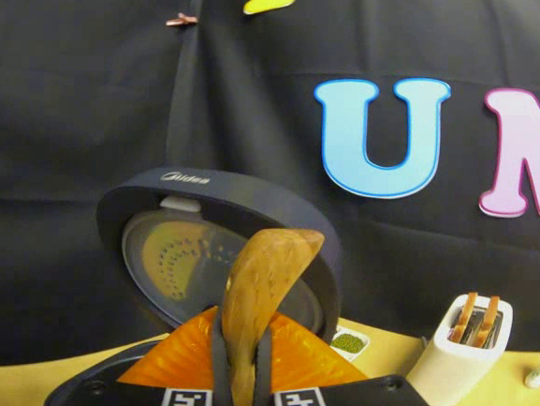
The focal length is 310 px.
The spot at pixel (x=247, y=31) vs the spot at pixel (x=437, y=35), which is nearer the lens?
The spot at pixel (x=437, y=35) is the nearer one.
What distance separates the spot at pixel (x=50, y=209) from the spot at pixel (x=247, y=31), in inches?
It comes to 34.5 in.
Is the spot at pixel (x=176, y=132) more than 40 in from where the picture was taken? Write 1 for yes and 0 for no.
0
